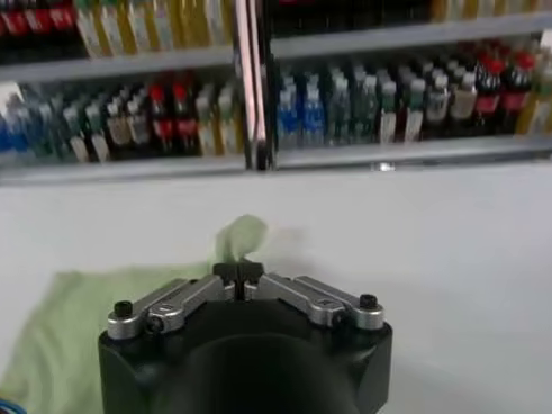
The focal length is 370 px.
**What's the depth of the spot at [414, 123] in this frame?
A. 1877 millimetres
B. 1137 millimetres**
B.

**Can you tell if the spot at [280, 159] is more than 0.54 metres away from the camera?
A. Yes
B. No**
A.

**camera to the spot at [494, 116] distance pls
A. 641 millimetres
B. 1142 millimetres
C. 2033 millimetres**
B.

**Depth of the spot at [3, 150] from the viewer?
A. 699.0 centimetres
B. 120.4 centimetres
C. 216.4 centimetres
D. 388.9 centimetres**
B.

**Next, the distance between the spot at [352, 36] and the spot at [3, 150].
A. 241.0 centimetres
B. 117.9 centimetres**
B.

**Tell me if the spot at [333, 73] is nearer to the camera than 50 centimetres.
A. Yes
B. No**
B.

